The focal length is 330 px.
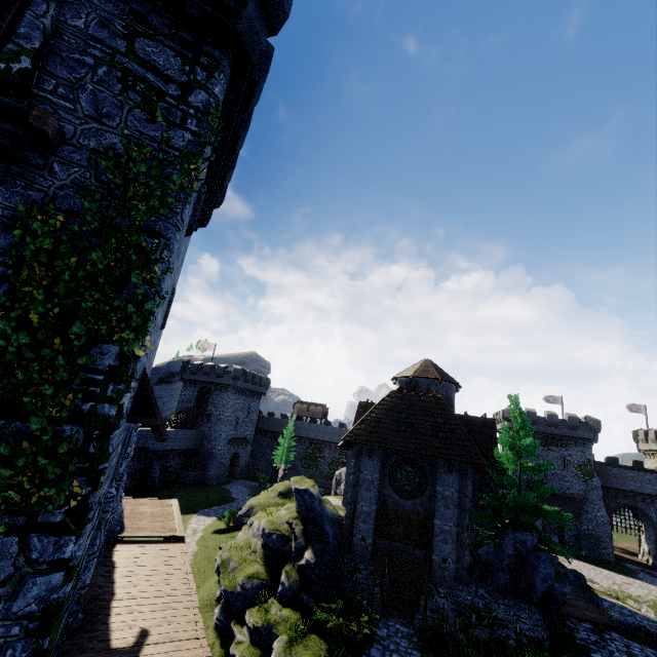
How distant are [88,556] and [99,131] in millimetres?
9434

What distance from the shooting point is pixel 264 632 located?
13.3 metres

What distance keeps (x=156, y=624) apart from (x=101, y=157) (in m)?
10.6

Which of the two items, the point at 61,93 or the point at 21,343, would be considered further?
the point at 61,93

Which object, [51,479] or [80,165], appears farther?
[80,165]

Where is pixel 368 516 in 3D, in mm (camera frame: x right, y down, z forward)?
(1998, 9524, 16609)

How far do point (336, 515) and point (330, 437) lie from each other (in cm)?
4188

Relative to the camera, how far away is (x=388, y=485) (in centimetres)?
1702

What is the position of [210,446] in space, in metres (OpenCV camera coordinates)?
(-17.82, 17.82, 49.81)

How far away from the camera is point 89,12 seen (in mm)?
6891

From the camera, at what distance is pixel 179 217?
7.15 meters

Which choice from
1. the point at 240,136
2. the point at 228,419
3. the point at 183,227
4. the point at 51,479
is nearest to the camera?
the point at 51,479

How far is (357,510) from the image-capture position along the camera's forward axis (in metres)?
16.8

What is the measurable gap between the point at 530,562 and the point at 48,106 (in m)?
22.1

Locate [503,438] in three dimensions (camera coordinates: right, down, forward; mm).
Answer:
(9832, 6199, 18453)

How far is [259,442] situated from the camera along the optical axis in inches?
2463

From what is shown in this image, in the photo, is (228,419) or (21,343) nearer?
(21,343)

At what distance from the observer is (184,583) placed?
9820mm

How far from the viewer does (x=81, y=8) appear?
6.83 meters

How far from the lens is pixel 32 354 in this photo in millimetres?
5340

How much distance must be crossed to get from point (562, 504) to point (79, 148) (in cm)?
5797

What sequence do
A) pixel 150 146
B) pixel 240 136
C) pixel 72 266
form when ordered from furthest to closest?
1. pixel 240 136
2. pixel 150 146
3. pixel 72 266

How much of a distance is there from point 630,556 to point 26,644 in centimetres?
6745
